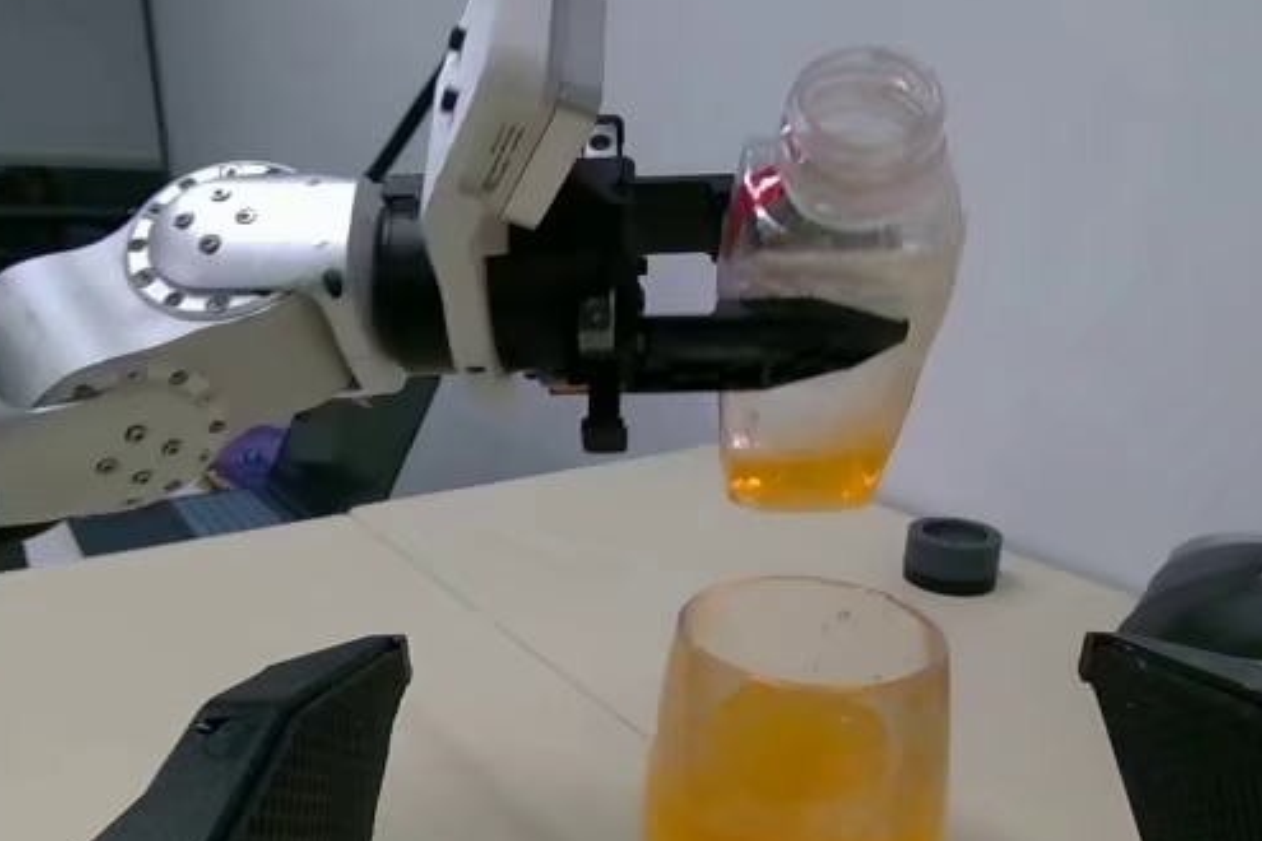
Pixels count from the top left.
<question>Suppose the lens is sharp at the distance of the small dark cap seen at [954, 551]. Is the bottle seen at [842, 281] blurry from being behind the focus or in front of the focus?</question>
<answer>In front of the focus</answer>
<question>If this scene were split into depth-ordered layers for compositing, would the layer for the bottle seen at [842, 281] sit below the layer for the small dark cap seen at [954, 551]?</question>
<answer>No</answer>
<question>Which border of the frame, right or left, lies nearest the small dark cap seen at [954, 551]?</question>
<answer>Right</answer>
